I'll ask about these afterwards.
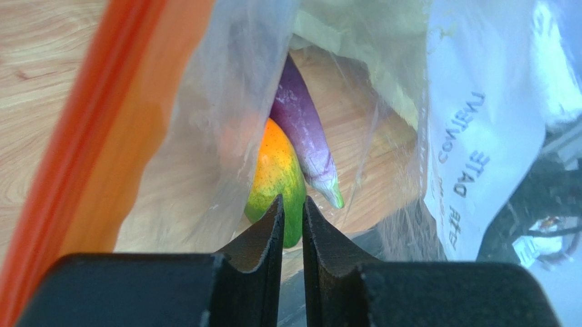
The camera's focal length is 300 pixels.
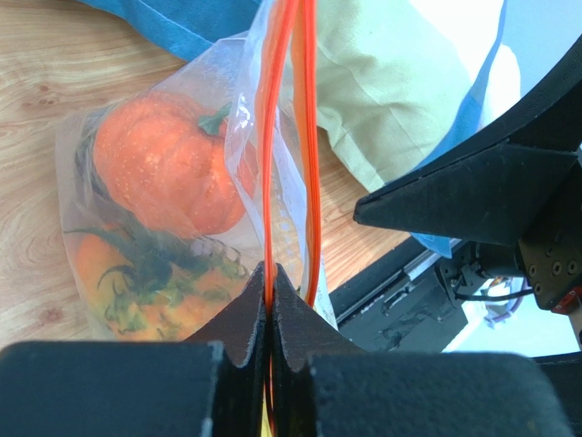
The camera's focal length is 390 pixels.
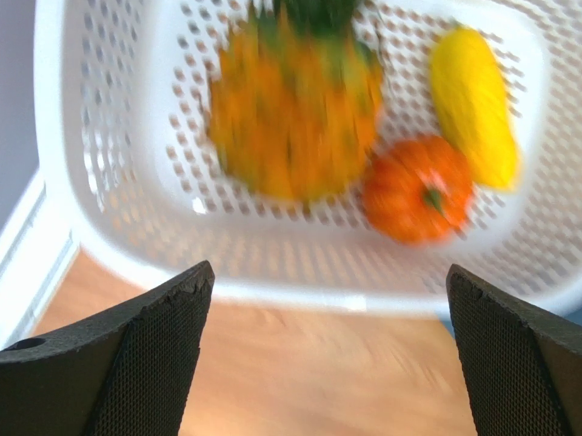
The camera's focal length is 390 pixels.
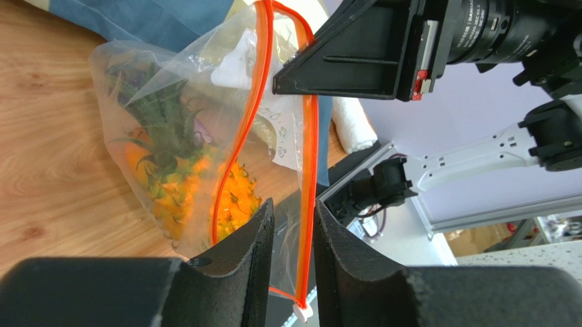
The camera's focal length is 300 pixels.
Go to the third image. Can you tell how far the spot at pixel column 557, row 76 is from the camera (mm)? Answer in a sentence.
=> The camera sees the spot at pixel column 557, row 76 at a depth of 296 mm.
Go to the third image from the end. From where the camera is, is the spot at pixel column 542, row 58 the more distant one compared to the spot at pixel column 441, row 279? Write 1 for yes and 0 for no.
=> 1
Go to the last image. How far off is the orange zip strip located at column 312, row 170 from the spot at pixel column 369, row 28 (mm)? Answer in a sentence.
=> The distance separating the spot at pixel column 369, row 28 and the orange zip strip located at column 312, row 170 is roughly 97 mm.
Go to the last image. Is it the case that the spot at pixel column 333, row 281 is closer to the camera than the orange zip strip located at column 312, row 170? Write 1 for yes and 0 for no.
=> 1
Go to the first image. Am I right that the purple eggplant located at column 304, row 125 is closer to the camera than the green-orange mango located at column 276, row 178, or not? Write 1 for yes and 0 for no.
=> 0
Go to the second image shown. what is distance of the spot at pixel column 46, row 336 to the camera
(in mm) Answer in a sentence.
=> The estimated depth of the spot at pixel column 46, row 336 from the camera is 284 mm.
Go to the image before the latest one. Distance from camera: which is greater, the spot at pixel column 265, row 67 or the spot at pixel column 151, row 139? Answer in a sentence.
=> Between the spot at pixel column 265, row 67 and the spot at pixel column 151, row 139, the object deeper in the scene is the spot at pixel column 151, row 139.
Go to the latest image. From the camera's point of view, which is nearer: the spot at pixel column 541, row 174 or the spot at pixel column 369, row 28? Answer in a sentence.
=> Checking the spot at pixel column 541, row 174 against the spot at pixel column 369, row 28, the one with less depth is the spot at pixel column 369, row 28.
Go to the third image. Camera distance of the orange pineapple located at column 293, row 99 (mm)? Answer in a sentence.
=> The distance from the camera to the orange pineapple located at column 293, row 99 comes out to 199 mm.
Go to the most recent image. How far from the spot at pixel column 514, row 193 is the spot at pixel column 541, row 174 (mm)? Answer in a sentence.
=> The estimated distance from the spot at pixel column 514, row 193 to the spot at pixel column 541, row 174 is 75 mm.
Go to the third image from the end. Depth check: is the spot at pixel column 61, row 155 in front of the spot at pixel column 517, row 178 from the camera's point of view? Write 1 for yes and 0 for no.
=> 0
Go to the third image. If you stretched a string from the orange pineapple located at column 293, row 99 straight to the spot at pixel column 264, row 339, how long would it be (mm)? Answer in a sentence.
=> The distance separating the orange pineapple located at column 293, row 99 and the spot at pixel column 264, row 339 is roughly 191 mm.
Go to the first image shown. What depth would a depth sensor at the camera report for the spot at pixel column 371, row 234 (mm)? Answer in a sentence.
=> The distance from the camera to the spot at pixel column 371, row 234 is 334 mm.
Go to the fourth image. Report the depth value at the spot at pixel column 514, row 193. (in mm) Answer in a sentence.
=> The spot at pixel column 514, row 193 is at a depth of 743 mm.
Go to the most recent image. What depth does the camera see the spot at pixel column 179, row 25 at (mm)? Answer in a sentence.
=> The spot at pixel column 179, row 25 is at a depth of 360 mm.
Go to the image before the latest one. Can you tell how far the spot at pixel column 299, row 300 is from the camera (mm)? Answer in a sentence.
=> The spot at pixel column 299, row 300 has a depth from the camera of 225 mm.
